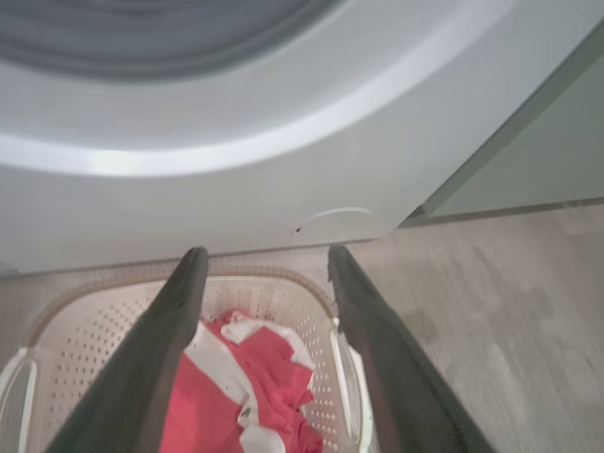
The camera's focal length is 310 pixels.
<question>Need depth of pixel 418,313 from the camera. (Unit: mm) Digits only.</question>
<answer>500</answer>
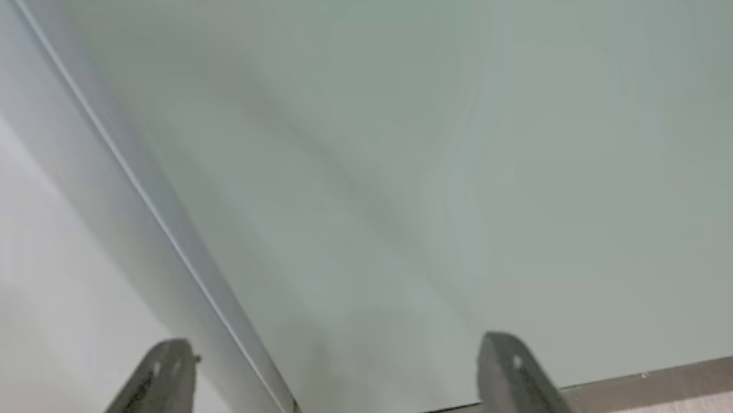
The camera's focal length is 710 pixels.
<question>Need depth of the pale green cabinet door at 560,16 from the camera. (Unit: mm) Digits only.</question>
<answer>234</answer>
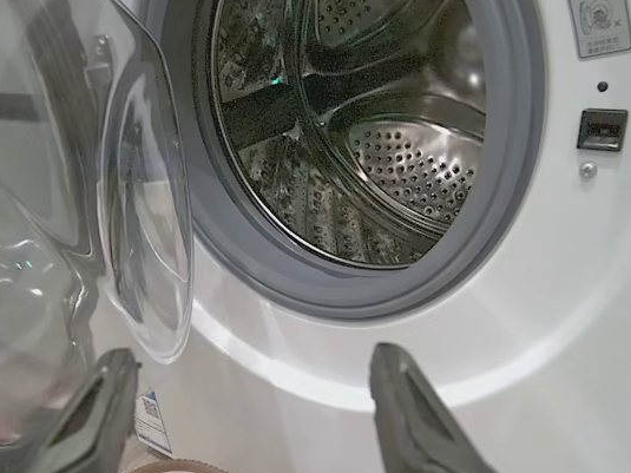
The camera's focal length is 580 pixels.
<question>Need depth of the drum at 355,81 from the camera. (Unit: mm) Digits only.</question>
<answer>771</answer>
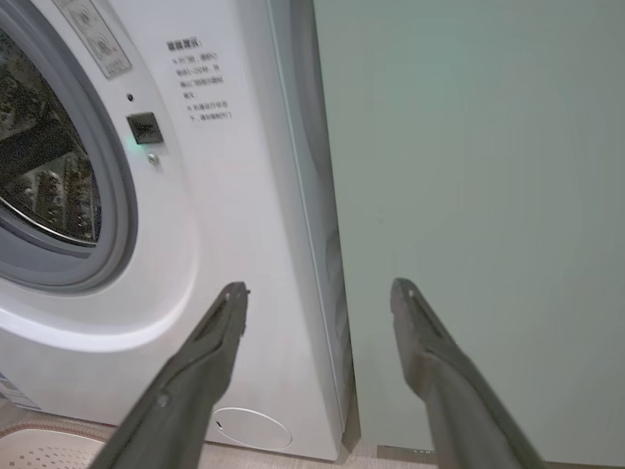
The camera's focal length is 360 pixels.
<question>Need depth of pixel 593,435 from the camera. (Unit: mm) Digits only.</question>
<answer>352</answer>
